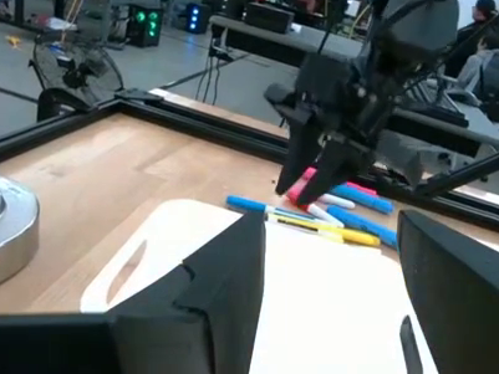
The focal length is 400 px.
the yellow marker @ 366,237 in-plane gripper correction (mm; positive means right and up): [79, -203]
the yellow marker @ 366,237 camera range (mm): 481
